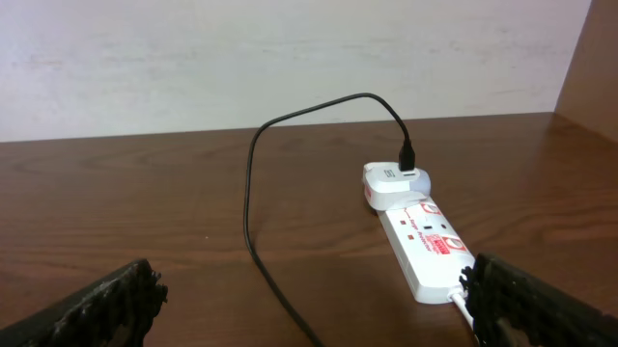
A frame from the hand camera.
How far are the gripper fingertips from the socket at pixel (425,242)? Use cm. Approximately 23.3 centimeters.
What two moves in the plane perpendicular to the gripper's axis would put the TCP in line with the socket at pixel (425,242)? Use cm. Right: 11.2 centimeters / down: 11.3 centimeters.
